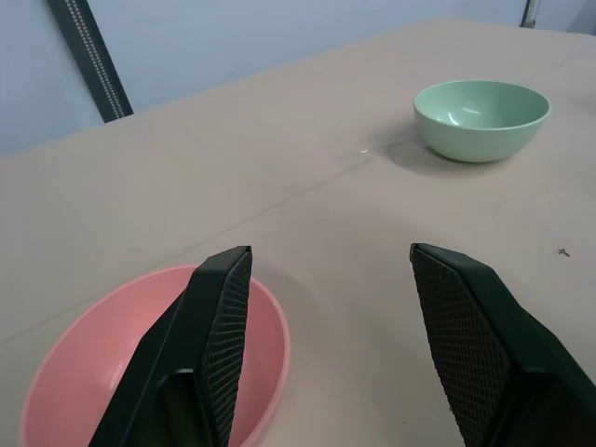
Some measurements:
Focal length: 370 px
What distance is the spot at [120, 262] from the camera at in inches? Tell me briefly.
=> From where the picture was taken, the spot at [120, 262] is about 13.6 in away.
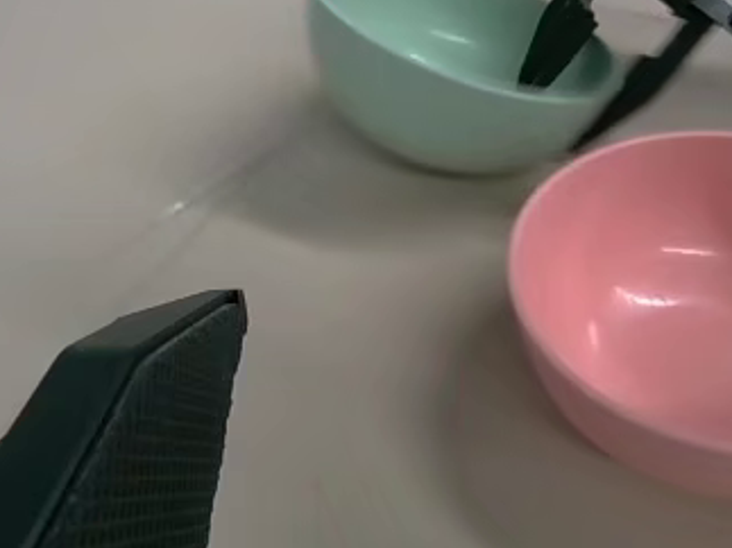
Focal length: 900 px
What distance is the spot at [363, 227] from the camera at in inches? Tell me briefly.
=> From where the picture was taken, the spot at [363, 227] is about 14.2 in away.
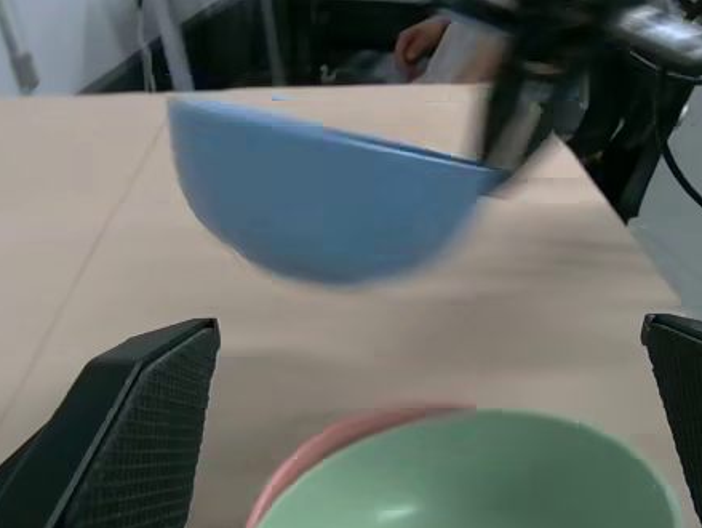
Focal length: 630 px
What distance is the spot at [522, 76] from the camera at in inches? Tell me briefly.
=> From where the picture was taken, the spot at [522, 76] is about 10.3 in away.
